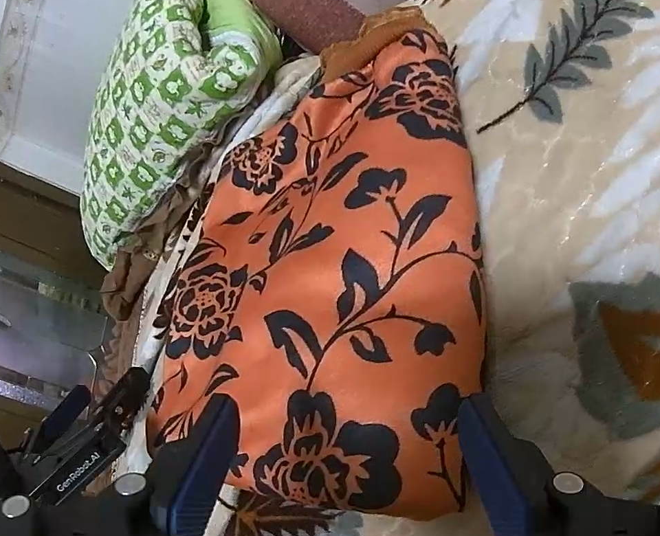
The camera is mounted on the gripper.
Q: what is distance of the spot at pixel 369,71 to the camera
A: 10.0 inches.
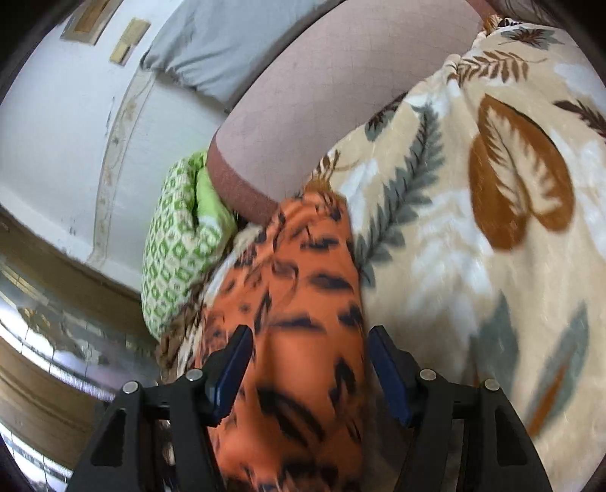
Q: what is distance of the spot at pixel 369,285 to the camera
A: 7.1 inches.
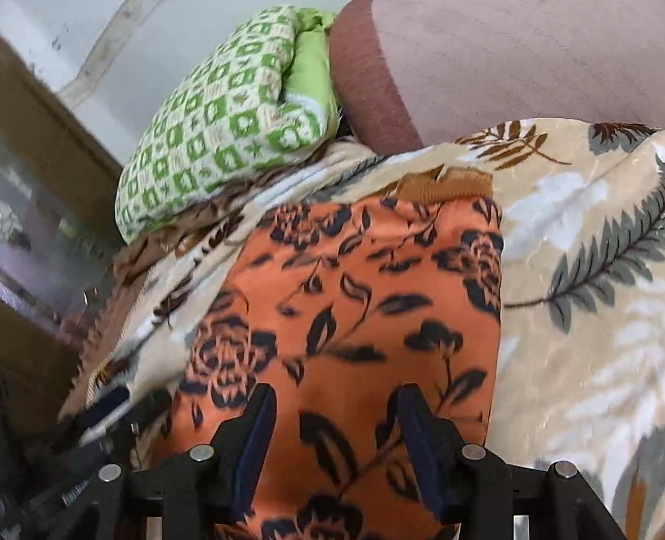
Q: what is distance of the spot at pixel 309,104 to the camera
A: 14.7 inches.
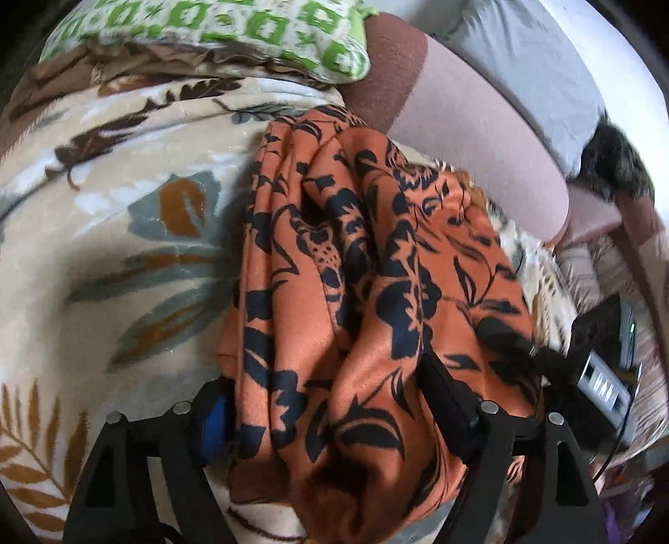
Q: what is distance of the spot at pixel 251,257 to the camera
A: 3.8 inches.
